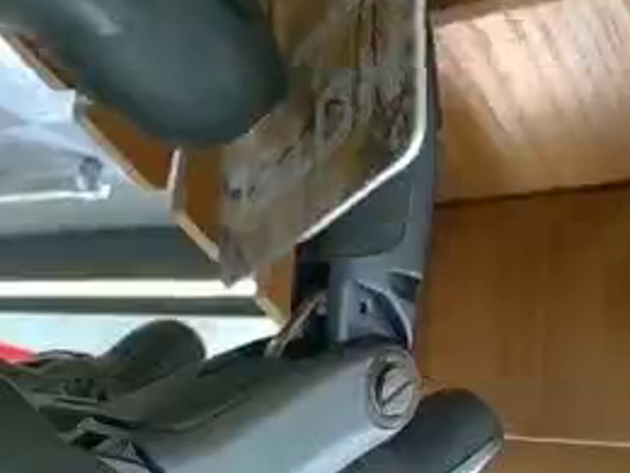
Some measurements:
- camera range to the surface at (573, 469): 24.6 cm
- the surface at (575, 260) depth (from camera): 23.2 cm
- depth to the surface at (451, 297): 24.8 cm
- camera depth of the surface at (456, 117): 22.6 cm
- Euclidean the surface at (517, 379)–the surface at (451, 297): 2.7 cm
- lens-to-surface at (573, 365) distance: 22.4 cm
